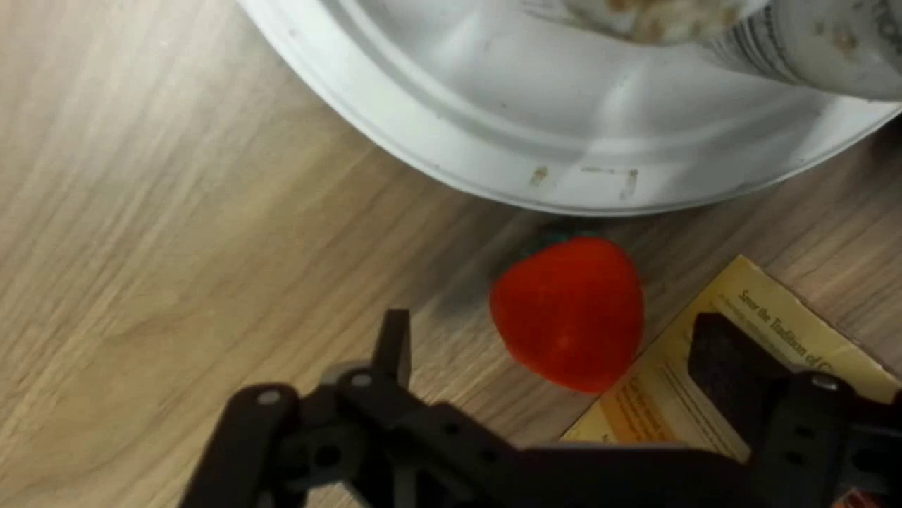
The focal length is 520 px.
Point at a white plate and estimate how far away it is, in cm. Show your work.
Pixel: (451, 134)
Endpoints: (268, 41), (798, 173)
Span in the image = sqrt((798 - 268)^2 + (173 - 41)^2) = 546 px
Real span: about 14.6 cm
Depth = focal length * real span / span in the image = 520 * 14.6 / 546 = 13.9 cm
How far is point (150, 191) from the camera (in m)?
0.161
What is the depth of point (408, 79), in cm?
13.4
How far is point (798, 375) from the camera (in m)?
0.118
